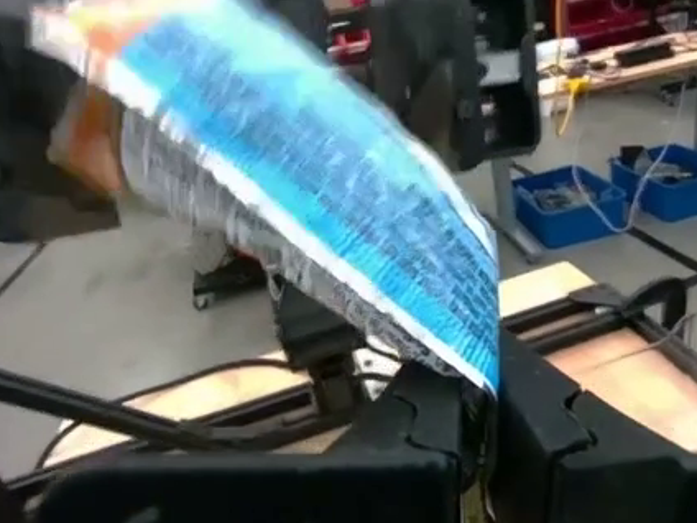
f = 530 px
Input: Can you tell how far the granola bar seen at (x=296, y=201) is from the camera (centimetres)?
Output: 7.8 cm from the camera.
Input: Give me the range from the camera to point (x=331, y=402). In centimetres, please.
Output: It's 59.2 cm away.
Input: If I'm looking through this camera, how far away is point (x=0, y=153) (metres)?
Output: 0.137 m, roughly.
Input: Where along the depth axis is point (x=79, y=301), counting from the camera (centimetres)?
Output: That's 323.7 cm.
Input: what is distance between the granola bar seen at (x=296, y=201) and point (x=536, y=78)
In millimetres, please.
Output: Just about 124 mm.
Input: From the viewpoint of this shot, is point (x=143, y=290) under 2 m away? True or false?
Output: False.
